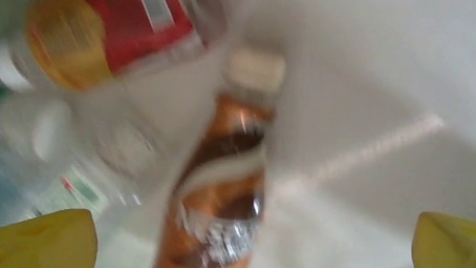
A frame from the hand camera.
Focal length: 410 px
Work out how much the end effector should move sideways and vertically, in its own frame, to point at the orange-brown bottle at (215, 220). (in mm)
Left by 20 millimeters; down by 86 millimeters
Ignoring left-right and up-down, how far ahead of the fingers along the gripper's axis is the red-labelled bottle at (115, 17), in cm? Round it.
12 centimeters
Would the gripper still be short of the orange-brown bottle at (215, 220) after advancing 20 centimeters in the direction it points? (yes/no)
No
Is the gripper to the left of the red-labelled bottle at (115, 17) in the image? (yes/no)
No
